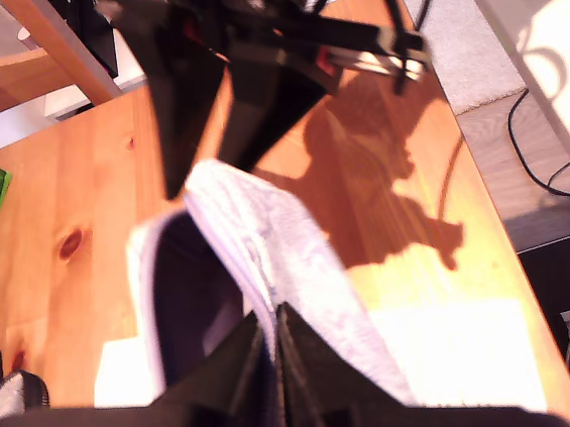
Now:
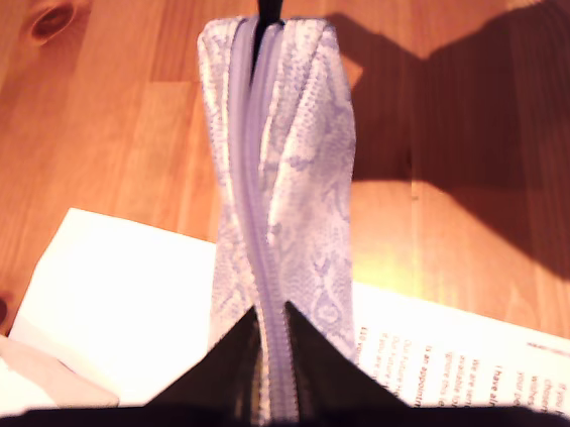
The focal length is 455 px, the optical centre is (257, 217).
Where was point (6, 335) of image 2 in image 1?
out of view
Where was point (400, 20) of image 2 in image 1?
[278, 186]
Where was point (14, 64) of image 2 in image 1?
[53, 281]
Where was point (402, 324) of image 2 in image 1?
hidden
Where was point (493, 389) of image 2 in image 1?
hidden
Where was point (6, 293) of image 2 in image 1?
out of view
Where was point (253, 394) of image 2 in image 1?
on the gripper
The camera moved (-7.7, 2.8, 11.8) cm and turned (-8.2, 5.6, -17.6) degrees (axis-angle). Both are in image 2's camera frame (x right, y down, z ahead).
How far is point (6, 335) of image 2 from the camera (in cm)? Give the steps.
In image 1: out of view, so can't triangulate
Estimated depth: about 21.6 cm
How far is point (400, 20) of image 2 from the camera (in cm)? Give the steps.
In image 1: (278, 186)
Lens distortion: small
Without the rotation = (278, 186) rotated by (8.2, -5.6, 17.6) degrees = (253, 122)
Shift in x = 253 - 400 = -147 px
Pixels from centre = 253 - 257 = -4 px
Depth = (focal length * move right - pixels from centre * move ahead) / shift = (455 * (-7.7) - (-4) * 11.8) / (-147) = (-3503.5 - (-47.2)) / (-147) = -3456.3 / (-147) = 23.5 cm
